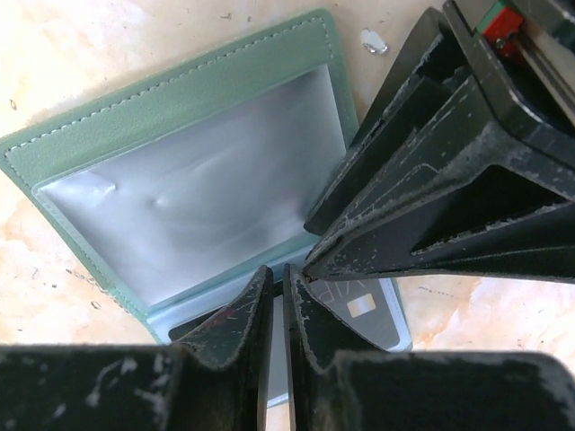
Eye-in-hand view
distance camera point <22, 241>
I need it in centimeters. around 13.2 cm
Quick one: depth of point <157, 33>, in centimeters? around 11.3 cm
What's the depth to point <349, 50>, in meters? around 0.126 m
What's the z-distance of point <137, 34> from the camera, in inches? around 4.4 in
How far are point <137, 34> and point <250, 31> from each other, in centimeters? around 3.3 cm
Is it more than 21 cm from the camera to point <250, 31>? no
